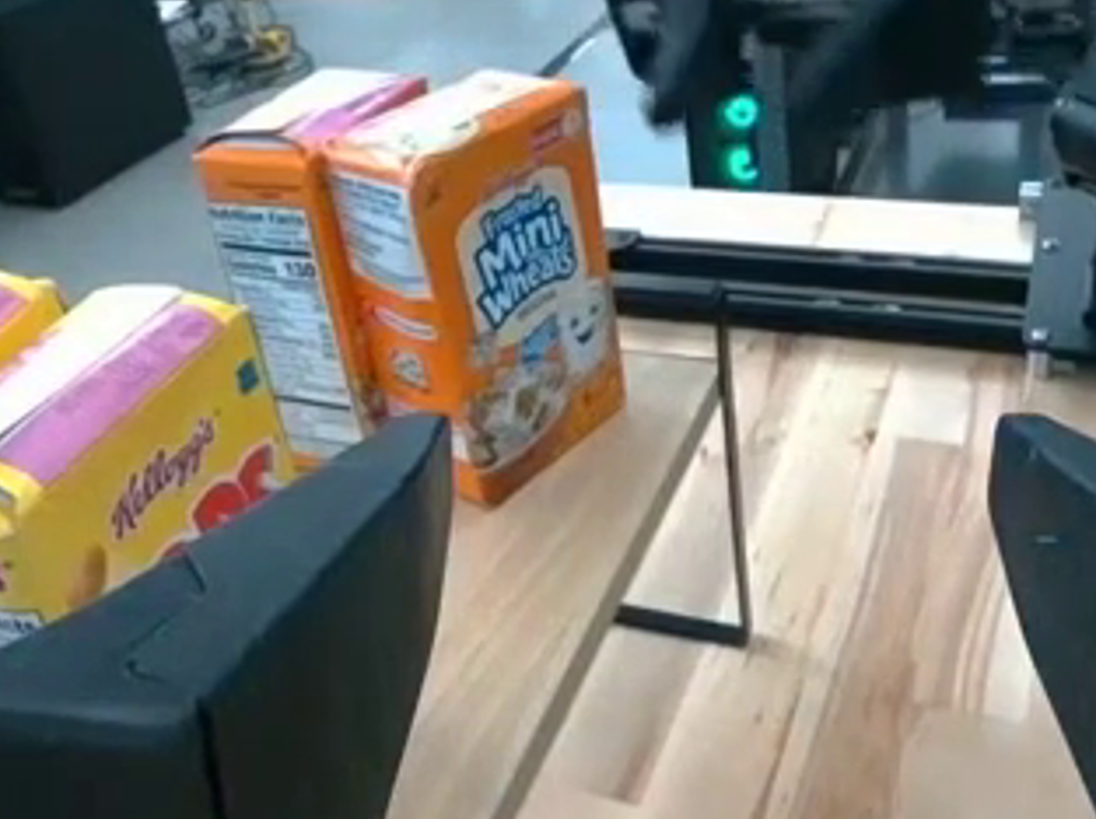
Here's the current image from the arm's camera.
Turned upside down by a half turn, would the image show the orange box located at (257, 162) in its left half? No.
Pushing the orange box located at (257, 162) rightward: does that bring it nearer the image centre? Yes.
